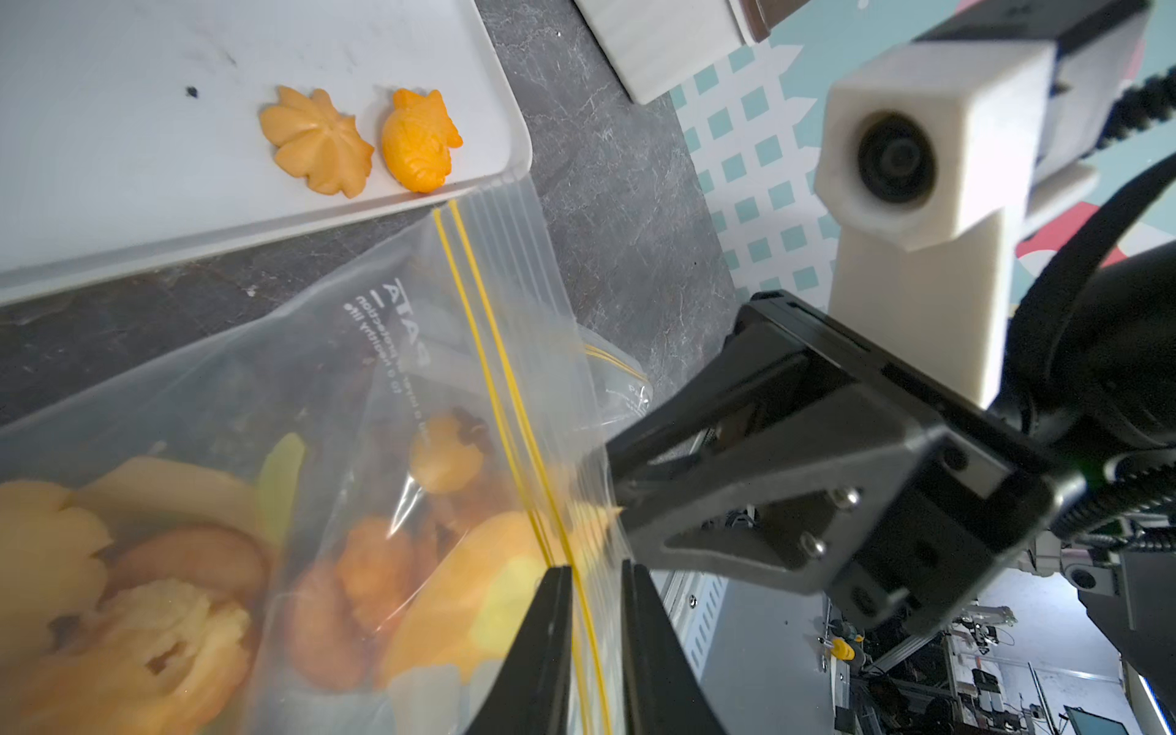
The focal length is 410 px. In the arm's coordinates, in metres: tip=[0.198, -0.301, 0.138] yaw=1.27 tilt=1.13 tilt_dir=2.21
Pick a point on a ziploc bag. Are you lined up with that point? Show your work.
Ziploc bag: at (296, 514)
Spot straight below the gripper: (584, 587)
Error right in the picture ~ -0.028 m
Error up in the picture ~ 0.015 m
Picture right, in the arm's axes = (cos(yaw), sin(yaw)) = (cos(1.27), sin(1.27)) = (0.296, 0.955)
Picture up, in the arm's axes = (-sin(yaw), cos(yaw)) = (-0.955, 0.296)
Move = error right * picture right + error up * picture up = -0.028 * (0.296, 0.955) + 0.015 * (-0.955, 0.296) = (-0.023, -0.022) m
Target = tip + move = (0.198, -0.301) + (-0.023, -0.022) = (0.175, -0.323) m
Distance to move = sqrt((-0.023)**2 + (-0.022)**2) = 0.032 m
Lined up (within 0.02 m)? 0.032 >= 0.02, so no
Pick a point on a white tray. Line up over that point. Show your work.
White tray: at (141, 177)
Spot straight below the gripper: (584, 587)
Error right in the picture ~ -0.092 m
Error up in the picture ~ 0.115 m
Picture right, in the arm's axes = (cos(yaw), sin(yaw)) = (cos(1.27), sin(1.27)) = (0.296, 0.955)
Picture up, in the arm's axes = (-sin(yaw), cos(yaw)) = (-0.955, 0.296)
Move = error right * picture right + error up * picture up = -0.092 * (0.296, 0.955) + 0.115 * (-0.955, 0.296) = (-0.137, -0.054) m
Target = tip + move = (0.198, -0.301) + (-0.137, -0.054) = (0.061, -0.355) m
Distance to move = sqrt((-0.137)**2 + (-0.054)**2) = 0.147 m
Lined up already (within 0.02 m)? 0.147 >= 0.02, so no
